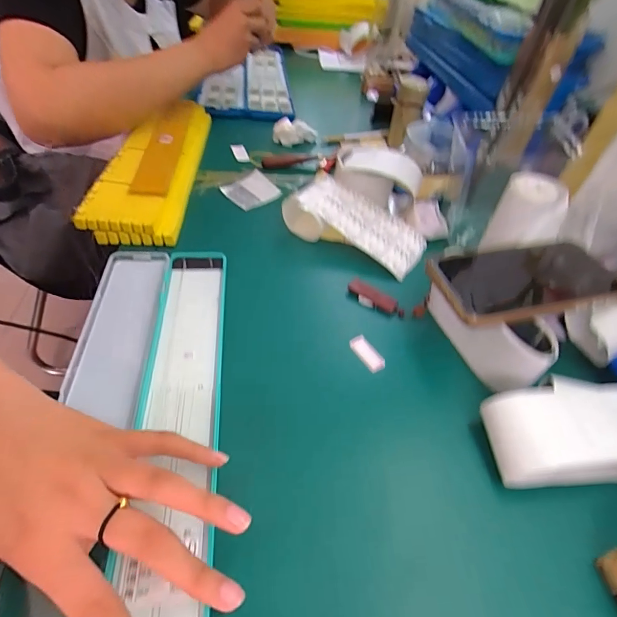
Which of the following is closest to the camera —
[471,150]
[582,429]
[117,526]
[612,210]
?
[117,526]

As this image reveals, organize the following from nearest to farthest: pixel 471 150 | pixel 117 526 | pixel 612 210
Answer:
pixel 117 526
pixel 612 210
pixel 471 150

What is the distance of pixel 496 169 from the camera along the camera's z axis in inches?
20.13

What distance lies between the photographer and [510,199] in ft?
1.28

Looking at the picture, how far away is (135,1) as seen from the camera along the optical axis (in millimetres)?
699

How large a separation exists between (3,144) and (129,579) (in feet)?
2.75

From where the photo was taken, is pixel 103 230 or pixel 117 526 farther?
pixel 103 230

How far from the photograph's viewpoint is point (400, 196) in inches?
21.41

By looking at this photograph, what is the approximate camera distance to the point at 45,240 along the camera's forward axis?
72.7 centimetres

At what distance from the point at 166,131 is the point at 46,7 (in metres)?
0.28

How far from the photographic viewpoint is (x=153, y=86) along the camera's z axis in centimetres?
52.3

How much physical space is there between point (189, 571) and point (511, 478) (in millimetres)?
211

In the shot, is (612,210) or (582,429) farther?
(612,210)

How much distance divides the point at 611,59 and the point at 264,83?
24.11 inches

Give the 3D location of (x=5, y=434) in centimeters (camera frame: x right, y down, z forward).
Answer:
(-16.0, 6.6, 20.9)

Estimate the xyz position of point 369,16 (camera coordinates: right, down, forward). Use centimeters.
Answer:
(17.2, -82.7, 111.5)

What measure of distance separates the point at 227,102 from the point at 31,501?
773 millimetres

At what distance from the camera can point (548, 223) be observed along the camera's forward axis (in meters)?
0.38

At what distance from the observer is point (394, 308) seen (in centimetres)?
38.6

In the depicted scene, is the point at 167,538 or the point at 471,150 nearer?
the point at 167,538

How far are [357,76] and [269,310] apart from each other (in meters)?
0.78

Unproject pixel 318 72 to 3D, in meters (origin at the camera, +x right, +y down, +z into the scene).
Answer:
(0.030, -0.680, 1.138)

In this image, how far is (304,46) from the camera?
1.20m
